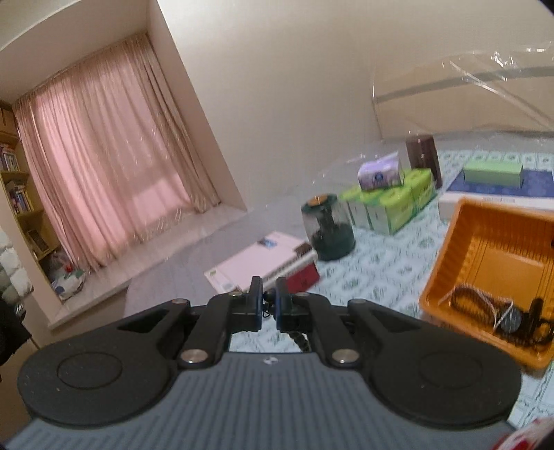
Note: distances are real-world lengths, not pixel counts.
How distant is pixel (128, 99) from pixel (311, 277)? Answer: 194 centimetres
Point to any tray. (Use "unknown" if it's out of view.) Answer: (485, 242)
